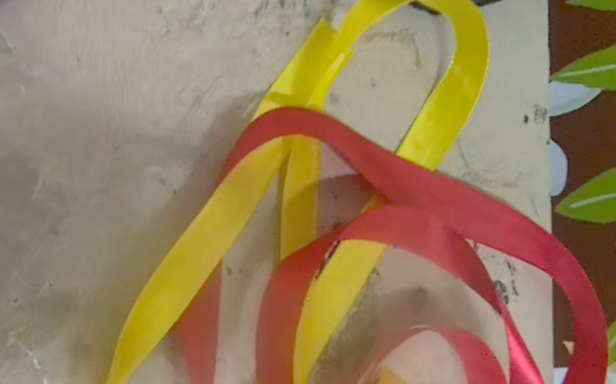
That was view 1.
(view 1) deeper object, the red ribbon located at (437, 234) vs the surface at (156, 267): the red ribbon located at (437, 234)
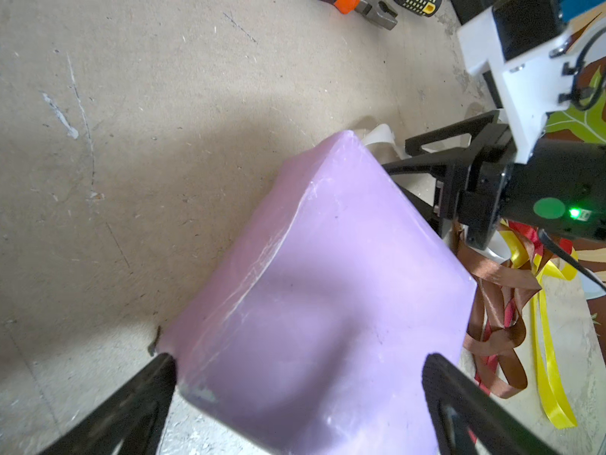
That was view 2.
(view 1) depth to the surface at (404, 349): 24.1 cm
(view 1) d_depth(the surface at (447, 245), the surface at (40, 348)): 9.7 cm
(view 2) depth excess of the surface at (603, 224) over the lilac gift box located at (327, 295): 3.4 cm
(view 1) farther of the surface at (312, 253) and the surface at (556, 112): the surface at (556, 112)
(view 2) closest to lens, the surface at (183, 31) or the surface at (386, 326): the surface at (386, 326)
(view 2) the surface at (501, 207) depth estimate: 18.4 cm
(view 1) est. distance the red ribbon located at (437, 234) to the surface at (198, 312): 10.4 cm
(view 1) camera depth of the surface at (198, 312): 17.2 cm
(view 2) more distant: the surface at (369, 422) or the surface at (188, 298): the surface at (188, 298)
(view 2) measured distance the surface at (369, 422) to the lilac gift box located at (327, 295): 5.8 cm
